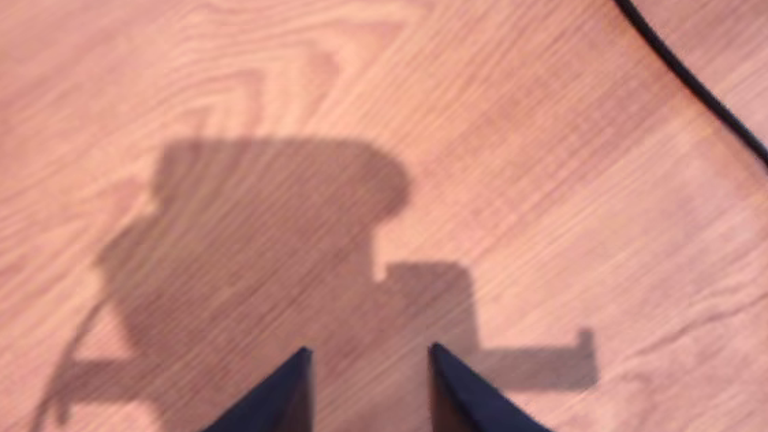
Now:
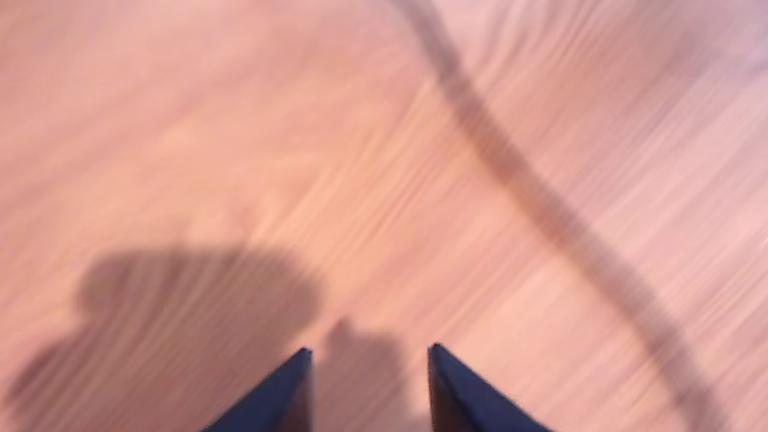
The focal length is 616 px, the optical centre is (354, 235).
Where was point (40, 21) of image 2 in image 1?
out of view
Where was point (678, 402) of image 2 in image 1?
out of view
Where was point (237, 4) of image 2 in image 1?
out of view
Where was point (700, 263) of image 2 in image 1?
out of view
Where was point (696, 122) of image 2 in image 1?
out of view
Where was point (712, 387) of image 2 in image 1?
out of view
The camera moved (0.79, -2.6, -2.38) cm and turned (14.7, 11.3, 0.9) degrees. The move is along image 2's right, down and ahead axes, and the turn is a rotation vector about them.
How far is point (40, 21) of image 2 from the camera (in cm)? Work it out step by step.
In image 1: out of view, so can't triangulate
Depth by eye ~ 31.9 cm
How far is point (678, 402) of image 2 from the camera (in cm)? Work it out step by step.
In image 1: out of view, so can't triangulate
Depth by eye ~ 28.7 cm
